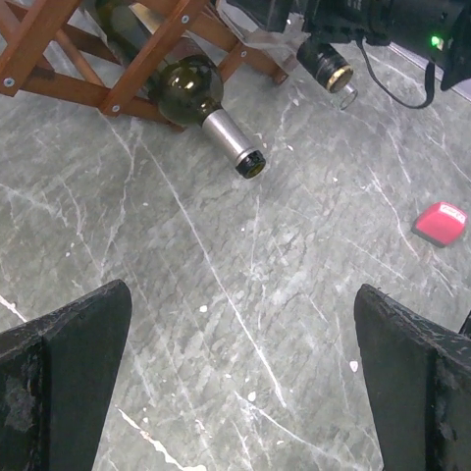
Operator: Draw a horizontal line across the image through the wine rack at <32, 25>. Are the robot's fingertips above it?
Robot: no
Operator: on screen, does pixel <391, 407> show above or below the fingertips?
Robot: below
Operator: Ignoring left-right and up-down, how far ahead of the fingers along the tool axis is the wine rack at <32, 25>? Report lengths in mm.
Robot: 219
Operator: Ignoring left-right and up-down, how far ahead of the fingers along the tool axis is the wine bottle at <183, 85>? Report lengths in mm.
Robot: 289
